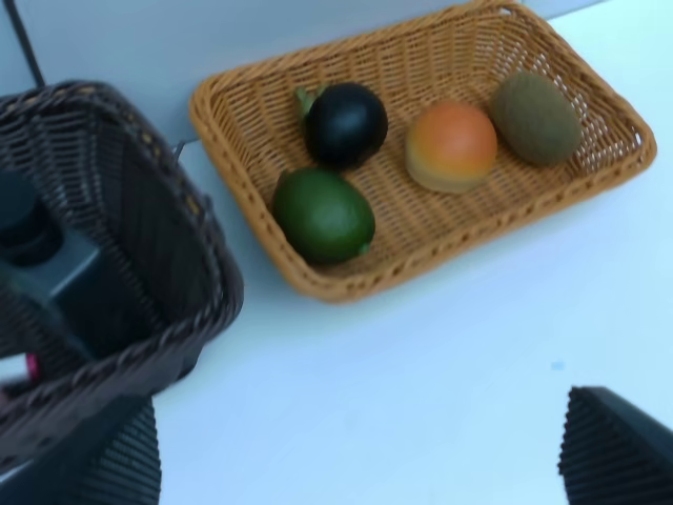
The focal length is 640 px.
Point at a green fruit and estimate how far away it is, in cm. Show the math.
Pixel: (323, 215)
Edge pixels: (298, 171), (349, 258)
Span in the image = sqrt((349 - 298)^2 + (258 - 171)^2) = 101 px
True span ≈ 7.0 cm
Distance = focal length * true span / span in the image = 640 * 7.0 / 101 = 44.4 cm
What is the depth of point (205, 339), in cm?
35.3
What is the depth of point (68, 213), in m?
0.462
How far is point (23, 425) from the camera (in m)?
0.307
